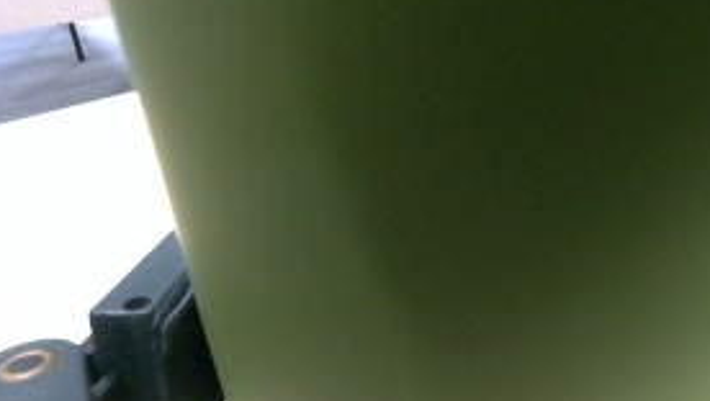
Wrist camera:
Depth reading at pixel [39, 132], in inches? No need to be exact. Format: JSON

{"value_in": 14}

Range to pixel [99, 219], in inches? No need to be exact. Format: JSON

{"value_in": 11}

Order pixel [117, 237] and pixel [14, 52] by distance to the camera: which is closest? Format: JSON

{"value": "pixel [117, 237]"}

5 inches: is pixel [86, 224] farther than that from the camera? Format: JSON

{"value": true}

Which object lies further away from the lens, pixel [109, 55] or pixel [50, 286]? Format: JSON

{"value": "pixel [109, 55]"}

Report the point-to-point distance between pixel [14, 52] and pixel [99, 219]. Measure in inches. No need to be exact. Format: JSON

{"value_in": 87}

